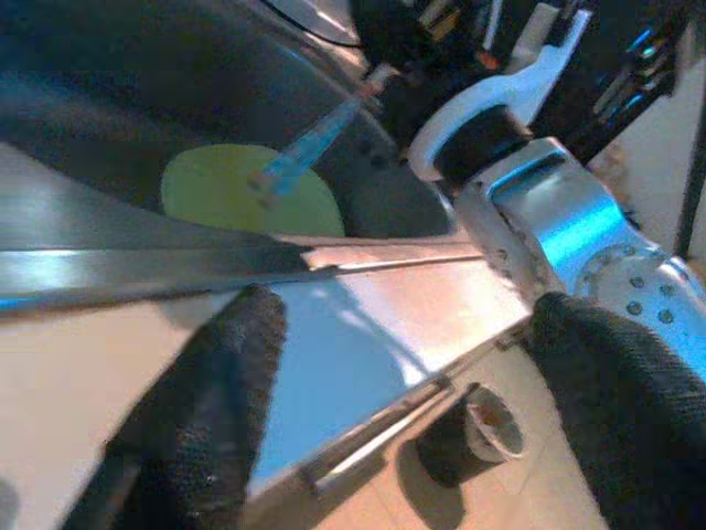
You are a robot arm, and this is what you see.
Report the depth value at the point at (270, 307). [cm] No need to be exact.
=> The camera is 9 centimeters from the point at (270, 307).
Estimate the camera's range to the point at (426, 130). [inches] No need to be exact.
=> Somewhere near 8 inches.
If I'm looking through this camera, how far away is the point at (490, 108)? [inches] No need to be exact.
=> Close to 8 inches.
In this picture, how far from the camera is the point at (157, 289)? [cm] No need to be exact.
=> Close to 15 centimeters.
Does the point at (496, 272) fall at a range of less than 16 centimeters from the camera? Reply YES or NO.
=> NO
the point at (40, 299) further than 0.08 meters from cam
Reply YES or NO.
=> YES
